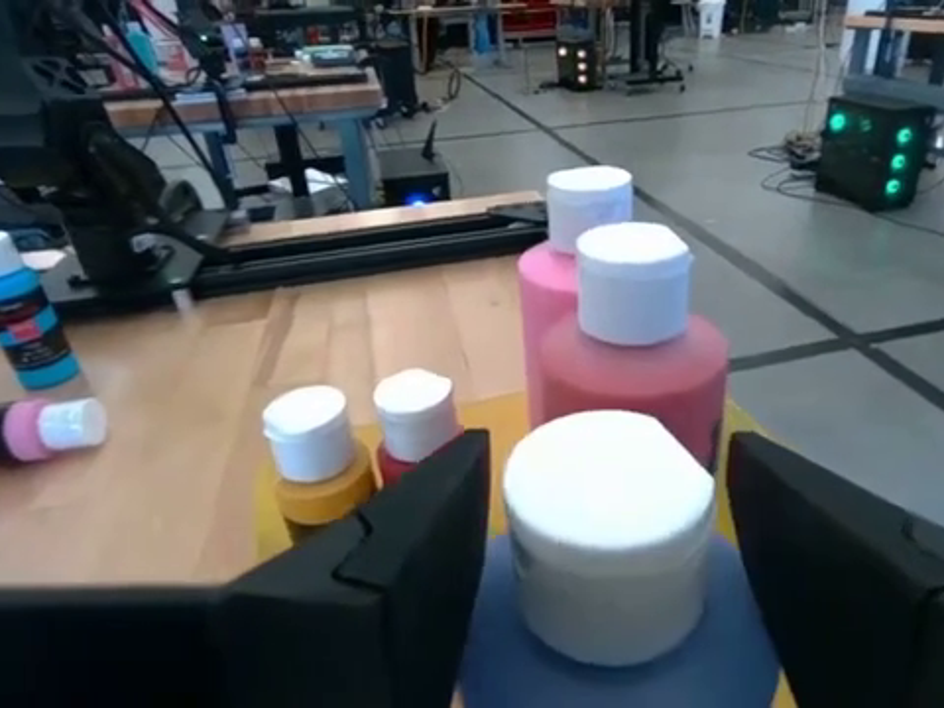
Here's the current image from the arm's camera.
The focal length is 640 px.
If depth is the z coordinate along the optical axis, pointing away from the lens, is the depth of the pink paint bottle at (10,433) higher than that of the white cap at (634,258)?
yes

Suppose the image is rotated so its right edge becomes the top edge. Would the white cap at (634,258) be above or below the pink paint bottle at (10,433)?
above

When the white cap at (634,258) is dragged toward the photo's centre, which side of it leads, right or left?
left

Which of the white cap at (634,258) or the pink paint bottle at (10,433) survives longer if the picture is cropped downward from its top?
the pink paint bottle

